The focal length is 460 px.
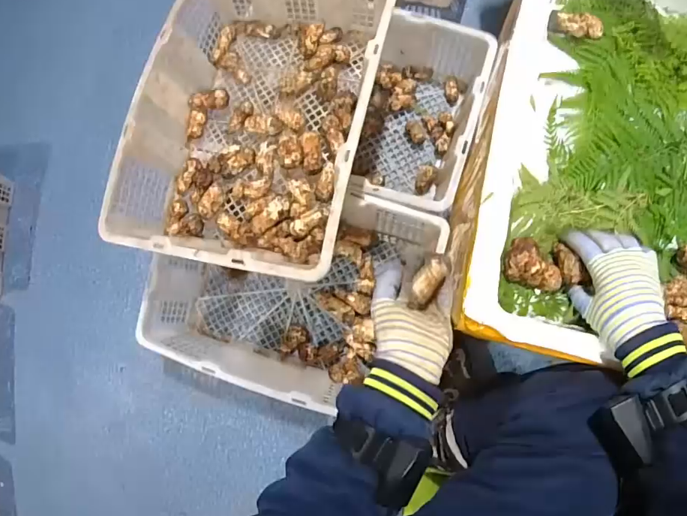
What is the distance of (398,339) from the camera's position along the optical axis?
45.4cm

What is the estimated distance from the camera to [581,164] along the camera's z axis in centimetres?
49.6

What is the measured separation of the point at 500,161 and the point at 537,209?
0.286 feet

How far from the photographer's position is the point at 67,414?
0.983m

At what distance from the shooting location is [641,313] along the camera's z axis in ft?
1.259

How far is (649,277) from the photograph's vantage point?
389mm

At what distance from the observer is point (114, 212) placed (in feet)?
2.080

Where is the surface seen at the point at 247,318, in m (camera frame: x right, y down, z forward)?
(-0.198, 0.119, 0.912)

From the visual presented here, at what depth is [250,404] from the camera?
899 mm

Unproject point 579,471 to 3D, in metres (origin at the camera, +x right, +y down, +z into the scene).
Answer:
(0.218, 0.207, 0.363)

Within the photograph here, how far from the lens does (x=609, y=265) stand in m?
0.404

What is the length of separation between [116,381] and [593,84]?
3.546 ft

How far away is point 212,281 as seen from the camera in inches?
36.63

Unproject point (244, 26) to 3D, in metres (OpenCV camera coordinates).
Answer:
(-0.207, -0.429, 0.778)
